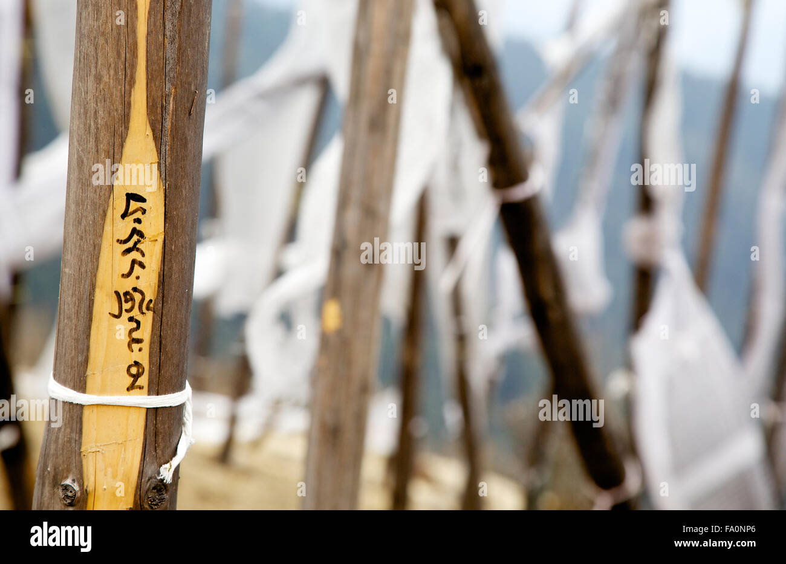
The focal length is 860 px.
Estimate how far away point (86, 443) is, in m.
1.249
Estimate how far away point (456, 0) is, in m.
1.723
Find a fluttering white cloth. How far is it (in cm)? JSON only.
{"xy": [690, 366], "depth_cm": 214.4}
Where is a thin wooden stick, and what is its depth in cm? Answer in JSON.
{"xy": [409, 374], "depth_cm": 271.8}
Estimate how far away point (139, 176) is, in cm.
122.9
